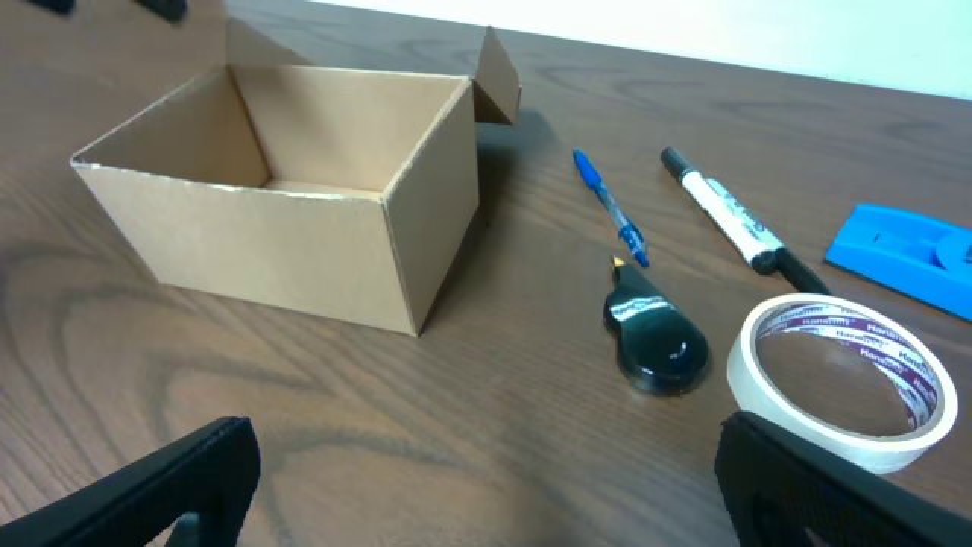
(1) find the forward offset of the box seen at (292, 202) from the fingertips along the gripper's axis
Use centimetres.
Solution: 16.0 cm forward.
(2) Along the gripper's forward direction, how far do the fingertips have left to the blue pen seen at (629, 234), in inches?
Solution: Approx. 9.5 in.
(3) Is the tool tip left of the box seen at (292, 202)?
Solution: No.
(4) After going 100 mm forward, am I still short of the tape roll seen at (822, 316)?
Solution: Yes.
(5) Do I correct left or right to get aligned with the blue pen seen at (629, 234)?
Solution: Pretty sure it's right.
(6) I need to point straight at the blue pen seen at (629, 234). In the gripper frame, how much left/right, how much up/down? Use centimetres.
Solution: The in-plane displacement from the gripper axis to the blue pen seen at (629, 234) amounts to 9.8 cm to the right and 4.4 cm down.
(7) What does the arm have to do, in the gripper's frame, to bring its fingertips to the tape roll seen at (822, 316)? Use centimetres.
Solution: It's 18.4 cm to the right, 6.2 cm down and 16.1 cm forward in the gripper's frame.
